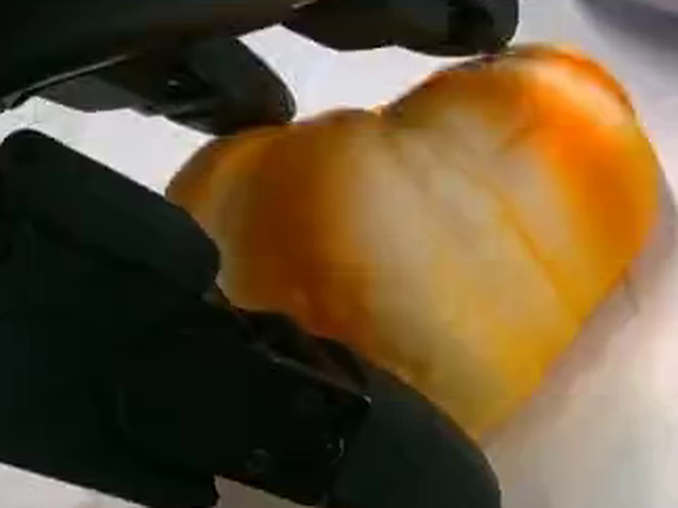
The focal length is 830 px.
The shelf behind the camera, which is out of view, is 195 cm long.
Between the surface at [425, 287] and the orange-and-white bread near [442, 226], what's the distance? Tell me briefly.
Somewhere around 1.0 centimetres.

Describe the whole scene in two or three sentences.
Black robotic gripper fingers reach in from the left and top of the view, around a golden-orange and cream piece of bread. The background is a pale, whitish surface.

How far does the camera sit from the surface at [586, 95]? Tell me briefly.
About 14.1 centimetres from the camera.

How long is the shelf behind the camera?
195 cm

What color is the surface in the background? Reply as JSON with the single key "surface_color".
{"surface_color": "white"}

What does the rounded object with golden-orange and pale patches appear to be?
It appears to be a bread roll or a similar piece of bread.

